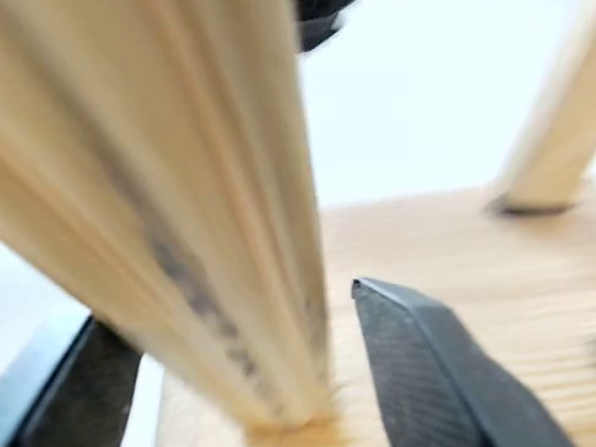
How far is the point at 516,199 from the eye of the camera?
204mm

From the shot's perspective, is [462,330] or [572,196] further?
[572,196]

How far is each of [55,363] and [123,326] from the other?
14mm

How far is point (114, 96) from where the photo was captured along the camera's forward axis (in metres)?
0.050

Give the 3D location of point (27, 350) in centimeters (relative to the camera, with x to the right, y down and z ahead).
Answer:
(-4.6, 2.1, 5.7)

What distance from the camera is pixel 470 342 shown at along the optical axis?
6.6 cm

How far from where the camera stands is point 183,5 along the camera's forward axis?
1.92 inches

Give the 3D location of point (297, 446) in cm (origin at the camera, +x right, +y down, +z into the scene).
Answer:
(0.0, 7.9, 12.4)

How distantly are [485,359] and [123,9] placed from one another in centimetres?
7.3

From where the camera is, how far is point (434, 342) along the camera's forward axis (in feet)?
0.211

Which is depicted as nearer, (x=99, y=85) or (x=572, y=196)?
(x=99, y=85)

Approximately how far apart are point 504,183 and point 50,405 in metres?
0.213

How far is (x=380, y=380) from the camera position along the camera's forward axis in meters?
0.081

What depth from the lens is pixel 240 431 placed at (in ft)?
0.419

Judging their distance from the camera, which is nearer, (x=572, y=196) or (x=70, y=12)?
(x=70, y=12)

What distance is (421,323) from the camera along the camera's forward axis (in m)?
0.068

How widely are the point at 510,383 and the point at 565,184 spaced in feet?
0.578
